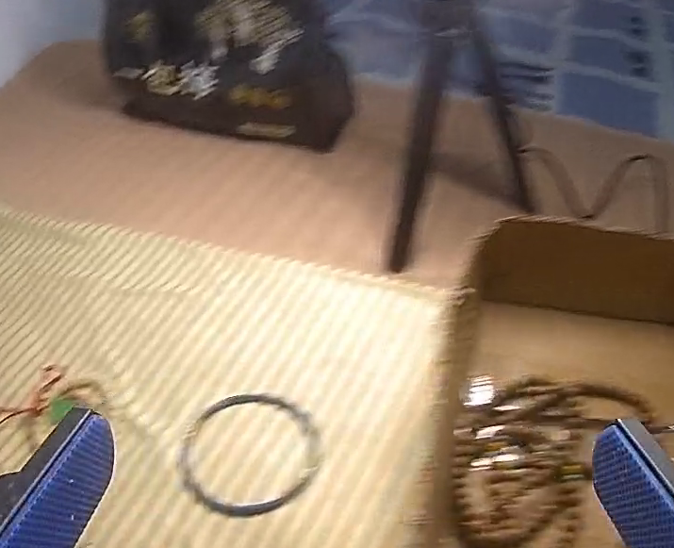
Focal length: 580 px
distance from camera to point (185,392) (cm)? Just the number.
31.2
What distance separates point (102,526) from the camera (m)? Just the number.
0.254
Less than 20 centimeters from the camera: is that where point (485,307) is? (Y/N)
N.
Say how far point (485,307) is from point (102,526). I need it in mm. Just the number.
245
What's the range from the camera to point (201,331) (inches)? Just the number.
13.5
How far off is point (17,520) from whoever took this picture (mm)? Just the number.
74
